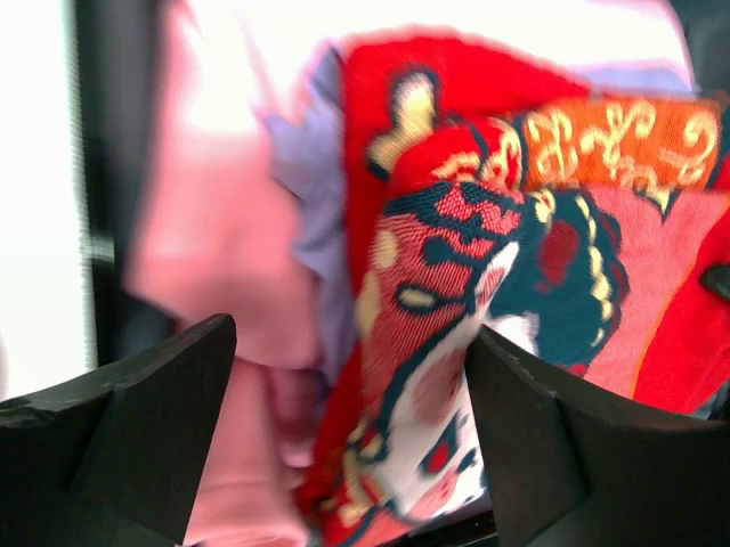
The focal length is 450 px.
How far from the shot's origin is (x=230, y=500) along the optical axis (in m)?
0.15

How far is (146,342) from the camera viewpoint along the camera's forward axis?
5.67 inches

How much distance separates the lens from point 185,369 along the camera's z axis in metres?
0.11

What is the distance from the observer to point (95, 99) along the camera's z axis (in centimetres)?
13.5

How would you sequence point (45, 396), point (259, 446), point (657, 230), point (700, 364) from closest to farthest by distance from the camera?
point (45, 396)
point (259, 446)
point (657, 230)
point (700, 364)

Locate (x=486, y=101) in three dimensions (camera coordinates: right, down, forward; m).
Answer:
(0.041, -0.060, 0.152)

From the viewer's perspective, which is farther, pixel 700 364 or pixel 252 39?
pixel 700 364

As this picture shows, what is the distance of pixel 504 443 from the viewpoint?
4.16 inches

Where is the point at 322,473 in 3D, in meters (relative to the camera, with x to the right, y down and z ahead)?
(-0.015, 0.070, 0.159)

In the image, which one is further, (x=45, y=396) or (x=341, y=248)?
(x=341, y=248)

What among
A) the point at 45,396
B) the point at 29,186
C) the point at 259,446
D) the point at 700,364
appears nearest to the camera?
the point at 45,396

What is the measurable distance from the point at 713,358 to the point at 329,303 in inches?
9.48

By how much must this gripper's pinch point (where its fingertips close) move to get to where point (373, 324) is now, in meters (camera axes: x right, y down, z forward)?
(0.009, -0.003, -0.017)

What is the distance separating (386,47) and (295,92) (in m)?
0.04

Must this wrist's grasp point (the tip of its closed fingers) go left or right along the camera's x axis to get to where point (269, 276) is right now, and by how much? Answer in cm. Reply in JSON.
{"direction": "left", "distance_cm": 2.7}

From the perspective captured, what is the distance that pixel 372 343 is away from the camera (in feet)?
0.44

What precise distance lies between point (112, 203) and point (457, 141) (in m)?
0.11

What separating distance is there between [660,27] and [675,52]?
0.066 ft

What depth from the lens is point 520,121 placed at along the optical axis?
15.4 centimetres

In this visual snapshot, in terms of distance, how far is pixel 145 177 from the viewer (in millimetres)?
138

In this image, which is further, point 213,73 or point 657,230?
point 657,230

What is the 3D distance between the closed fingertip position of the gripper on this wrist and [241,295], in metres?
0.04

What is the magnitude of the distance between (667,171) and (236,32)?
0.19 metres

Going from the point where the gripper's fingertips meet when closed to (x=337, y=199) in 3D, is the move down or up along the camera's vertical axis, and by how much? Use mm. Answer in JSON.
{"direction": "up", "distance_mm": 44}

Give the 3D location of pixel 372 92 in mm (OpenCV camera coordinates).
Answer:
(2, -57, 137)

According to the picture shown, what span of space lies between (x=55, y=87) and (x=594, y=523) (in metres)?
0.17

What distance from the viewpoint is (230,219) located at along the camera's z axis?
14.5cm
